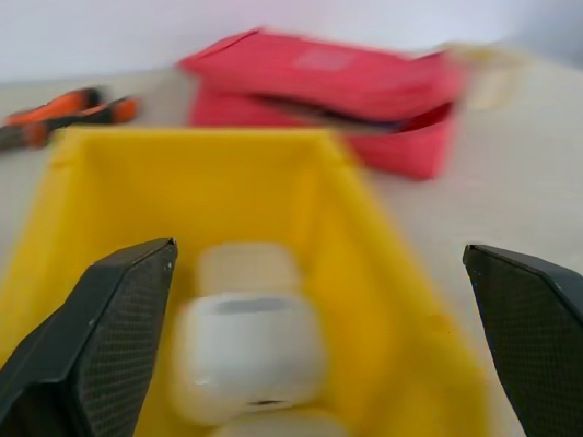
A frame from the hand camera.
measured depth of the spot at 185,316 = 17.9 cm
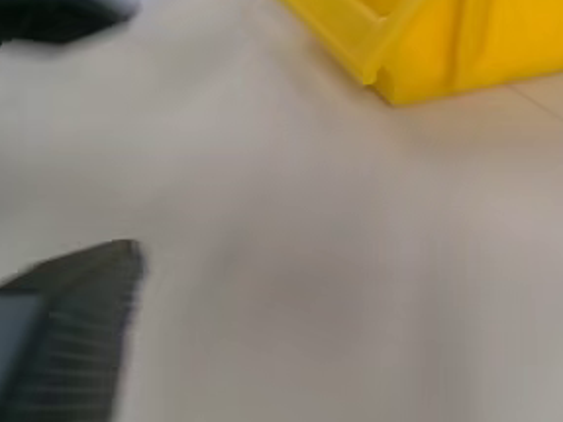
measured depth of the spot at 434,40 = 35.6 cm
